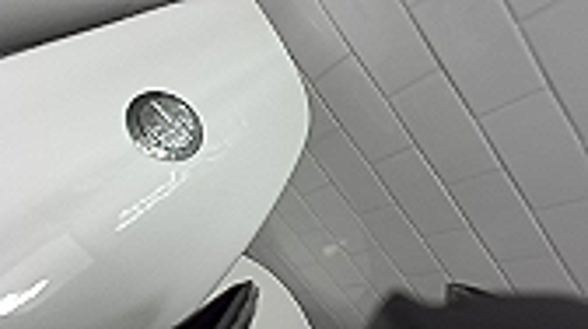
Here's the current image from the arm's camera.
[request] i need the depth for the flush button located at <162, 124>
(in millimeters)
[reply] approx. 234 millimeters
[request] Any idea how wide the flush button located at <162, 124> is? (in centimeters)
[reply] approx. 5.4 centimeters
